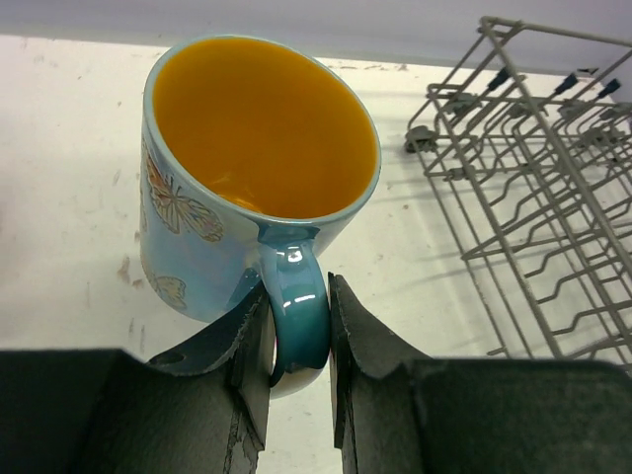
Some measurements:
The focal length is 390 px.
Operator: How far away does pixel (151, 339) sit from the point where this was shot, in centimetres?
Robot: Approximately 26.5 cm.
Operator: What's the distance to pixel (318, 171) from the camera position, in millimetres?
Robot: The depth is 173 mm.
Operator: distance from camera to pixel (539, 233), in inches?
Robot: The depth is 17.7 in.
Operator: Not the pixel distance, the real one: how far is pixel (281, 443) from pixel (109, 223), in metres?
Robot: Best guess: 0.205 m.
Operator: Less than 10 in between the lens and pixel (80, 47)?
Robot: no
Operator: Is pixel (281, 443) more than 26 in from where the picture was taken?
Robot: no
